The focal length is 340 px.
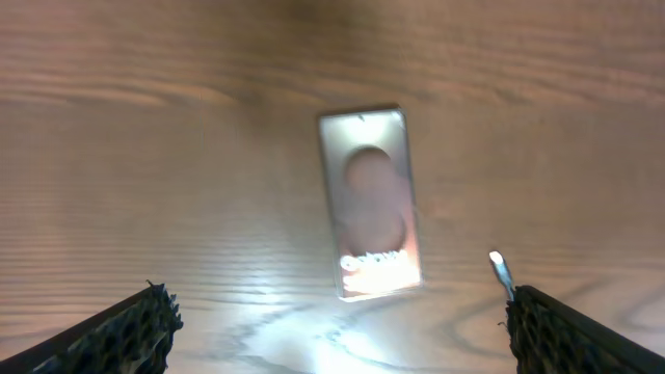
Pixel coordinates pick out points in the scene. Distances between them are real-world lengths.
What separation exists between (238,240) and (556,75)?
34.2 cm

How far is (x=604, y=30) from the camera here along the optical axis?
333 mm

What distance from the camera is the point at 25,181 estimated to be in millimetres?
275

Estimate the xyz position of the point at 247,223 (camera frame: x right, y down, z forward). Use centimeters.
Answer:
(-7.7, 3.2, 29.8)

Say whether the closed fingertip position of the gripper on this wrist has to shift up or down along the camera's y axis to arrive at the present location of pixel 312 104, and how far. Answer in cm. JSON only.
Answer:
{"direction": "up", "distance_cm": 10.8}

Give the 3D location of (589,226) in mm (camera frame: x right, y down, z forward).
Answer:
(258, 40, 339)

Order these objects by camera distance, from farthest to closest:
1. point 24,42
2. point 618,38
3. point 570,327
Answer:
point 618,38, point 24,42, point 570,327

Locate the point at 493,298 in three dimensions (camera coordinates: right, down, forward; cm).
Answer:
(15.4, 10.9, 32.8)

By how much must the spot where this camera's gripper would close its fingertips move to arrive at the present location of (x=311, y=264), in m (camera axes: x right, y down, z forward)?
(-0.021, 0.036, 0.211)

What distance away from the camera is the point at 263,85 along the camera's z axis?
0.296 metres

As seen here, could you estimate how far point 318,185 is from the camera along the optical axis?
30.5 cm

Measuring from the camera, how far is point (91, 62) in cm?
27.8

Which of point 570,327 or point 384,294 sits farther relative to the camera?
point 384,294

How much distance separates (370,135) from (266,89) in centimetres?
10.0

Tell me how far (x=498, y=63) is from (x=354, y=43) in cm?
14.0

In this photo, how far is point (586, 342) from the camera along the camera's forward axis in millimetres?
68

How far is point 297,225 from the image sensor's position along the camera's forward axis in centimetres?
30.3

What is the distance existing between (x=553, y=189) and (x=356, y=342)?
0.243m

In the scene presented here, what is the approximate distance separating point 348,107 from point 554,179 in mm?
216

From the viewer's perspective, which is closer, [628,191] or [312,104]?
[312,104]

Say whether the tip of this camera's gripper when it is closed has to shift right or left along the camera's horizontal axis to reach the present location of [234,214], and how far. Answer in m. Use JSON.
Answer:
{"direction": "left", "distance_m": 0.088}

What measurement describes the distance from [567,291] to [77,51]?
503mm

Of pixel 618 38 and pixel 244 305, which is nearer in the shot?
pixel 244 305

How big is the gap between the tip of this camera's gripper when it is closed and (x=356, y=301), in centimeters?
23.0

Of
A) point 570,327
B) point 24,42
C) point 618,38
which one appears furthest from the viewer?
point 618,38

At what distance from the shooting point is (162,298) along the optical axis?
0.090 meters

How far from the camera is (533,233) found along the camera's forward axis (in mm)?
331
